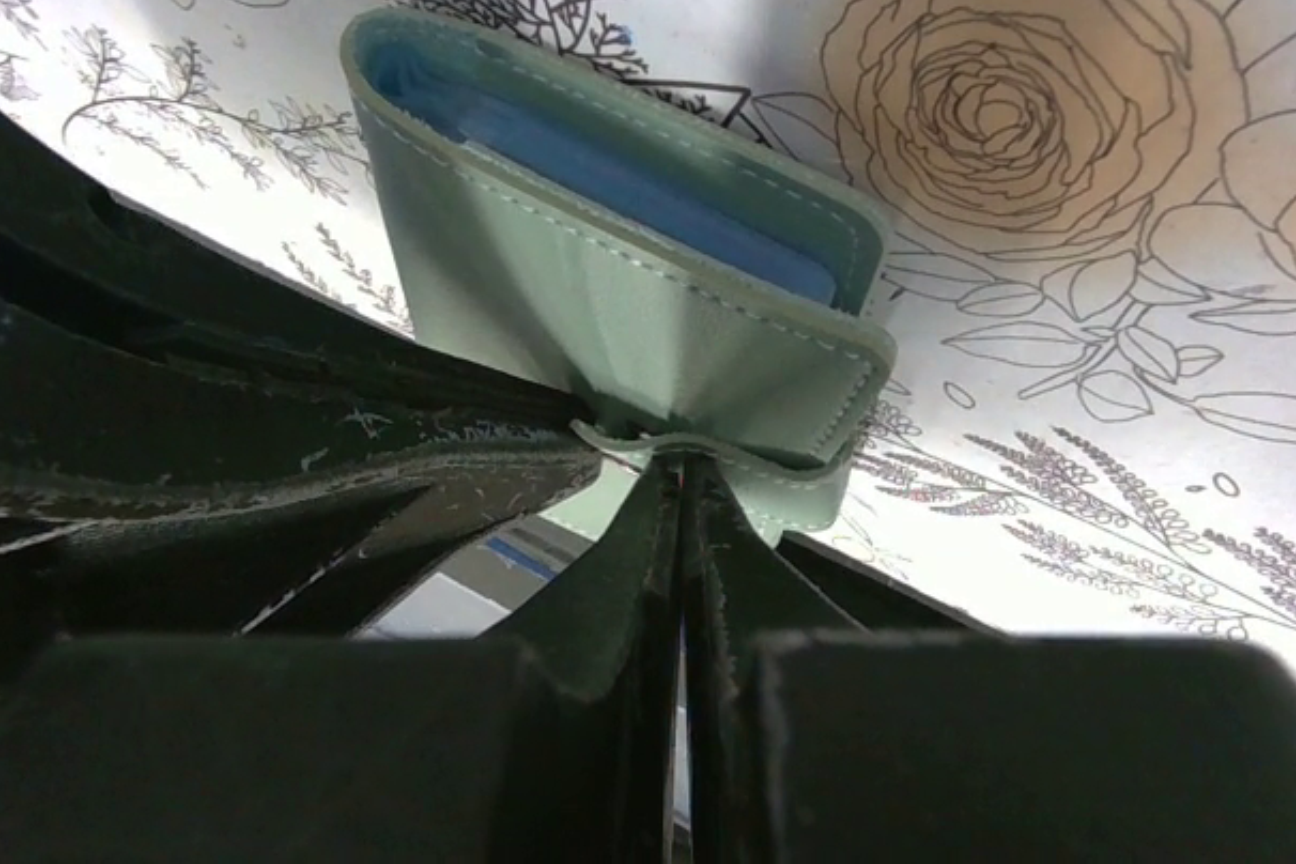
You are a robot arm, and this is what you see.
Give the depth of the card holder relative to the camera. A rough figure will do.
0.11 m.

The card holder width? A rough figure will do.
0.07 m.

